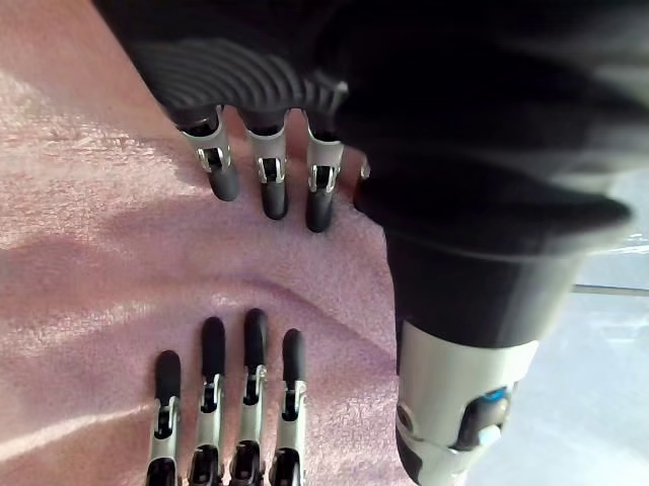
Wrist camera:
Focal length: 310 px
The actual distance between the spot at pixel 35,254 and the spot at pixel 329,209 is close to 168 millimeters.
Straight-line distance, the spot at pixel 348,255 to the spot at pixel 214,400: 113 millimeters.
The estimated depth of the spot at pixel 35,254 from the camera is 172 millimeters.
